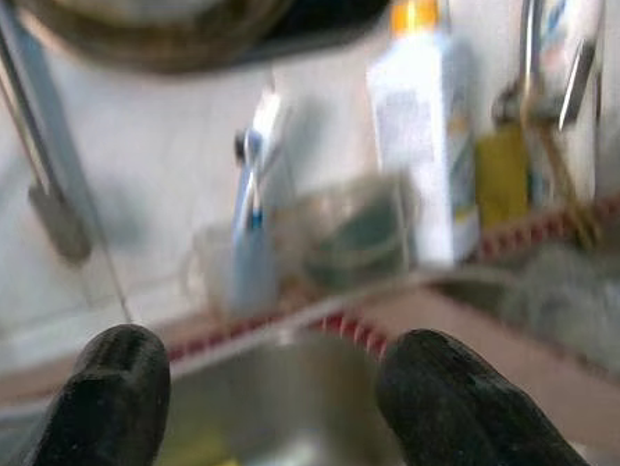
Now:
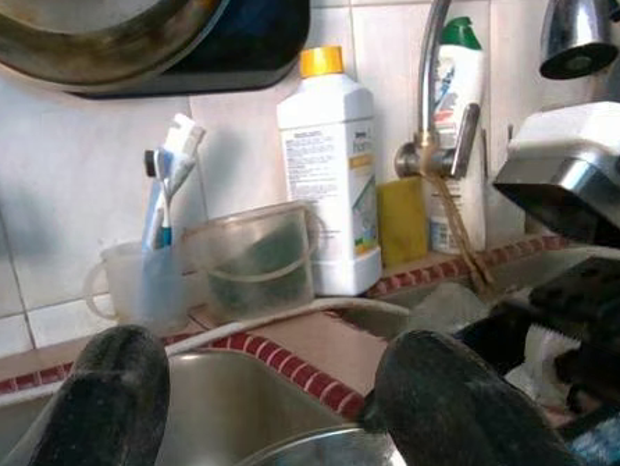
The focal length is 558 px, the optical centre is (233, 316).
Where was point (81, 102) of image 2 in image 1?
[163, 84]
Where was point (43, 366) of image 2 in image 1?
hidden
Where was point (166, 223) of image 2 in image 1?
[256, 205]
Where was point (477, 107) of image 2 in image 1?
[591, 48]
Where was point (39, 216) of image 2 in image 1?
[130, 204]
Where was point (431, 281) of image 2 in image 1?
[533, 242]
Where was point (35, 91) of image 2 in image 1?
[118, 78]
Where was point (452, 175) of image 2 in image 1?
[559, 127]
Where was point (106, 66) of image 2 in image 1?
[188, 48]
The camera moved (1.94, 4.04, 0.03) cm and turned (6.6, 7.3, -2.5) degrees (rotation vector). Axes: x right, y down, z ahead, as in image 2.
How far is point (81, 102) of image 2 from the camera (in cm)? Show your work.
Same point in image 1: (163, 84)
Lens distortion: small
Corrected for the turn = (163, 84) rotated by (-6.6, -7.3, 2.5) degrees = (102, 148)
Disparity in y = 148 - 102 = 46 px
Pixels from centre = 148 - 316 = -168 px
Depth = (focal length * move down - pixels from centre * move ahead) / disparity = (558 * 4.04 - (-168) * 0.03) / 46 = (2254.32 - (-5.04)) / 46 = 2259.36 / 46 = 49.1 cm
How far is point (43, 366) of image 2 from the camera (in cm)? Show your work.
Same point in image 1: hidden, so can't triangulate
Estimated depth ~ 47.6 cm
